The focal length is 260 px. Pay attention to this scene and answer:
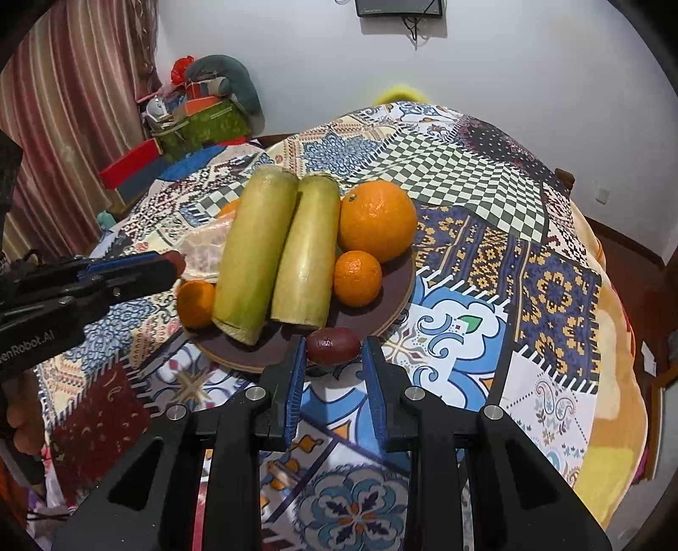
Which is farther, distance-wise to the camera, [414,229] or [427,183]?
[427,183]

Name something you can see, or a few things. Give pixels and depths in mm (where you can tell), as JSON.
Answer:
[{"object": "dark brown plate", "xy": [398, 292], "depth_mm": 172}, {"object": "pomelo wedge", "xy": [203, 250], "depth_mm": 180}, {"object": "patchwork cloth", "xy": [509, 263], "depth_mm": 191}, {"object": "striped curtain", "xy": [64, 106]}]

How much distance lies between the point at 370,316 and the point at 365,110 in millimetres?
448

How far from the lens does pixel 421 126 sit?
40.4 centimetres

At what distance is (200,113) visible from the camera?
1121mm

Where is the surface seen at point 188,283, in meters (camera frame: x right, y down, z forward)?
(-0.099, 0.001, 0.164)

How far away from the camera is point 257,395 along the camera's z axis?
0.076 m

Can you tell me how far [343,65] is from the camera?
3.300 ft

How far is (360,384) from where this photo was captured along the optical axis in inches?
5.53

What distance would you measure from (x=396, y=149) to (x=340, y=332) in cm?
35.6

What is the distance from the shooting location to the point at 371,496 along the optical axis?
0.315 feet

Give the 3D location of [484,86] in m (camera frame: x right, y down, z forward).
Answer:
(0.716, -0.911, 0.809)

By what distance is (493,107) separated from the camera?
862mm

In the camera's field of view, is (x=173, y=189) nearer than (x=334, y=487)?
No

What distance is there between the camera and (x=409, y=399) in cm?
7.4

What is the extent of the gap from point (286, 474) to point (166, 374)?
0.372 ft

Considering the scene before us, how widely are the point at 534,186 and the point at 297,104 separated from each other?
1.411 metres

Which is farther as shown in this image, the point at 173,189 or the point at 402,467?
the point at 173,189
